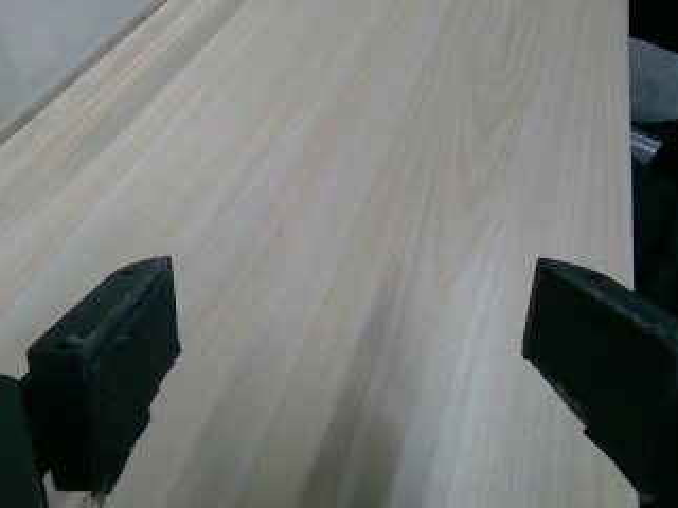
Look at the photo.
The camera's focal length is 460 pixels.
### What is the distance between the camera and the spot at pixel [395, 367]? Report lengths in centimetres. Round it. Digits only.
14

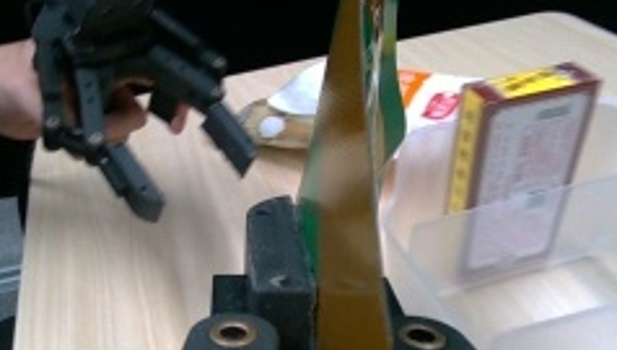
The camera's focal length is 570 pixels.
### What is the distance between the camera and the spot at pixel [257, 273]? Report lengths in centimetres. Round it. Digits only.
8

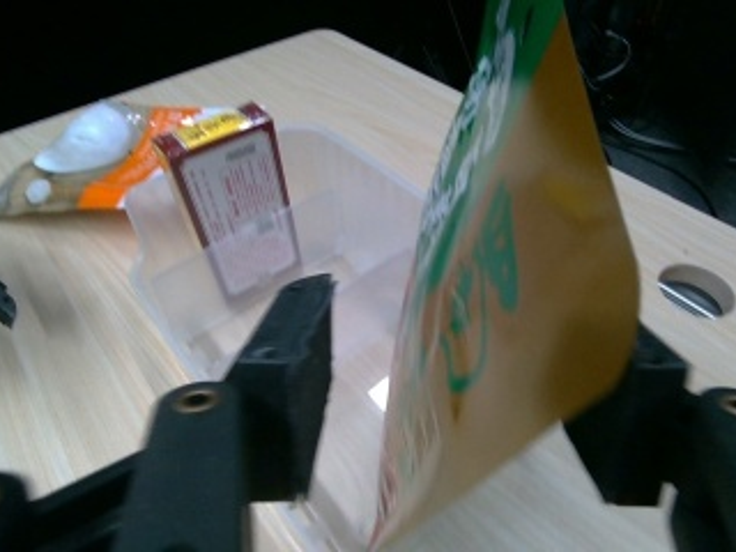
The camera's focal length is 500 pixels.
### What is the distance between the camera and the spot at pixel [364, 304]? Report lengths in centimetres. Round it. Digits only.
29

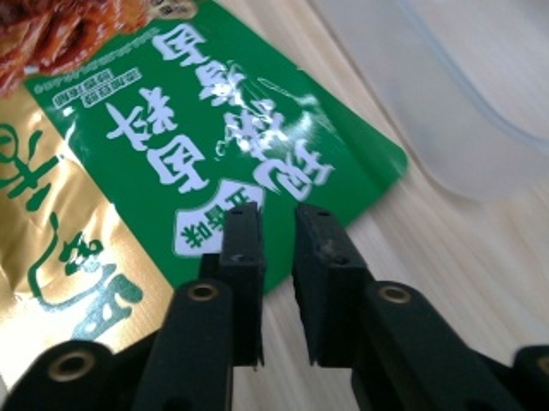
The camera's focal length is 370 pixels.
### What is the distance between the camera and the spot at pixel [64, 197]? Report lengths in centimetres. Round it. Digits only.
13

